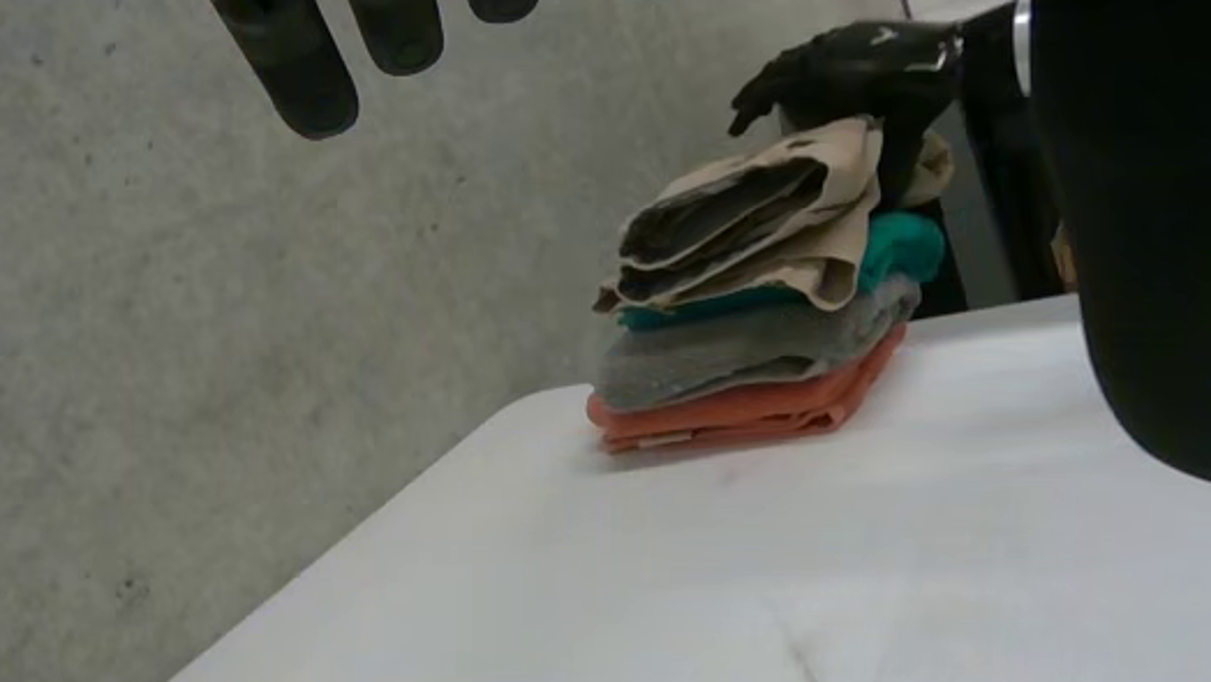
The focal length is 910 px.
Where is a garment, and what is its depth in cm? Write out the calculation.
Pixel: (779, 343)
Endpoints: (751, 311), (766, 383)
Apparent size = √((766 − 751)² + (383 − 311)²) = 74 px
True size ≈ 5.1 cm
Depth = focal length × true size ÷ apparent size = 910 × 5.1 ÷ 74 = 62.7 cm
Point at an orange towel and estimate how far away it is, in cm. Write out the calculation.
Pixel: (754, 412)
Endpoints: (603, 439), (880, 374)
Apparent size = √((880 − 603)² + (439 − 374)²) = 285 px
True size ≈ 21.9 cm
Depth = focal length × true size ÷ apparent size = 910 × 21.9 ÷ 285 = 69.9 cm
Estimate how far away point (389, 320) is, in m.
0.894
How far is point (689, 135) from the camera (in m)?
1.463
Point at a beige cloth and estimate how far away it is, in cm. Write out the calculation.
Pixel: (775, 216)
Endpoints: (635, 215), (866, 213)
Apparent size = √((866 − 635)² + (215 − 213)²) = 231 px
True size ≈ 14.9 cm
Depth = focal length × true size ÷ apparent size = 910 × 14.9 ÷ 231 = 58.7 cm
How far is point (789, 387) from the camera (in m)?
0.626
